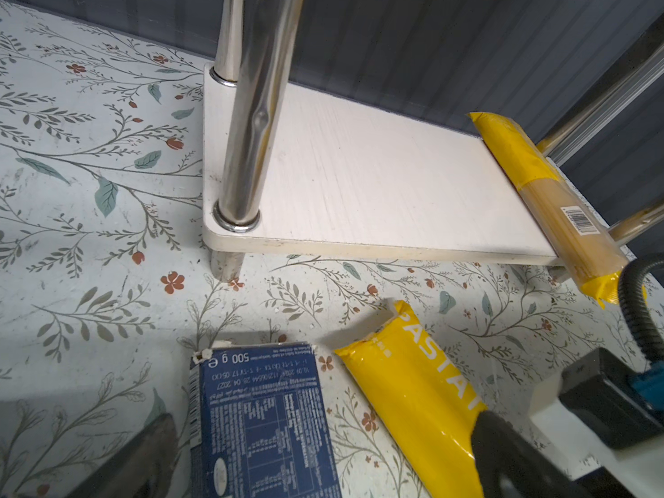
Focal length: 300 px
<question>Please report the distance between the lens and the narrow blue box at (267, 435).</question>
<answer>Roughly 16.1 cm from the viewpoint.</answer>
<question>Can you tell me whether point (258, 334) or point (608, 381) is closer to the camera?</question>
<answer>Point (608, 381) is nearer the lens.</answer>
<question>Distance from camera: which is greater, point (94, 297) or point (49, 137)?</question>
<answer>I think point (49, 137).</answer>
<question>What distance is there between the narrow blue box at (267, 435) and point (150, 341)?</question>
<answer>Around 9.8 cm.</answer>
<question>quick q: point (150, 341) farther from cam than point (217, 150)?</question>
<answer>Nope.</answer>
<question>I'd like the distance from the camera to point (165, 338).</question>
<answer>About 19.8 cm from the camera.</answer>
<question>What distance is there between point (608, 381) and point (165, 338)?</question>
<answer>Around 23.9 cm, point to point.</answer>
